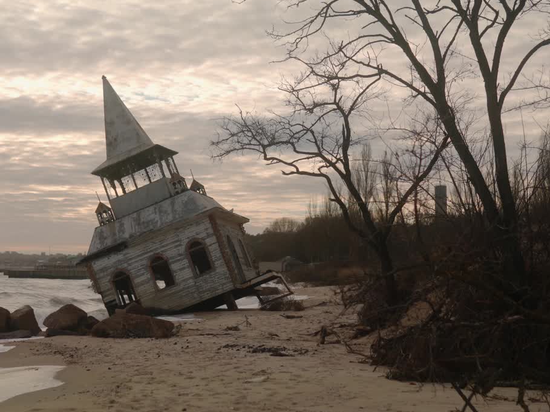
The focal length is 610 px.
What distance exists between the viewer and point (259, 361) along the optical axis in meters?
10.1

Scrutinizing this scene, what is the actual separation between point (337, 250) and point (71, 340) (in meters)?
39.0

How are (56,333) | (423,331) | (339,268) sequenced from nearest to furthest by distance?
(423,331)
(56,333)
(339,268)

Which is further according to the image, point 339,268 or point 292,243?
point 292,243

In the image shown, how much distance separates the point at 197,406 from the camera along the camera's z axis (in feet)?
22.4

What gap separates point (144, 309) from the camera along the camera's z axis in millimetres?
23186

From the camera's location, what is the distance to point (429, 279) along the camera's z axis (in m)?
7.64

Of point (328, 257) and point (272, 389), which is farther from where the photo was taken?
point (328, 257)

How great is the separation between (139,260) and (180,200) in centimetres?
292

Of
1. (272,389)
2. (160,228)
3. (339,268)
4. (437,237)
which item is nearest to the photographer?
(272,389)

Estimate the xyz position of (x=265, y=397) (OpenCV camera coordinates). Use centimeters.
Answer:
(-12, 227, 718)

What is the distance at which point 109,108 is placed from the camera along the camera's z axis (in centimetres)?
2647

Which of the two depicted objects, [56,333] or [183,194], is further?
[183,194]

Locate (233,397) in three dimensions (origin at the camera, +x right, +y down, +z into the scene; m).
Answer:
(-0.50, 2.29, 7.21)

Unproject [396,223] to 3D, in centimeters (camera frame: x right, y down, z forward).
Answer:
(262, 39, 1322)

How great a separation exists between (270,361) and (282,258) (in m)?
54.4

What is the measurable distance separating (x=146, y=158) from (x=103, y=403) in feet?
64.0

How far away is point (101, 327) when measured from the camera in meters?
16.5

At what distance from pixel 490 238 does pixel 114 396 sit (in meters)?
5.12

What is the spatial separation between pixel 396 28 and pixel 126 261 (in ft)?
53.9

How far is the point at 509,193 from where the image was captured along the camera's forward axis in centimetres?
894

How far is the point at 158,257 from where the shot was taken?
24.0 meters

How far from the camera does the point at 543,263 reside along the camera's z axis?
8.54 m
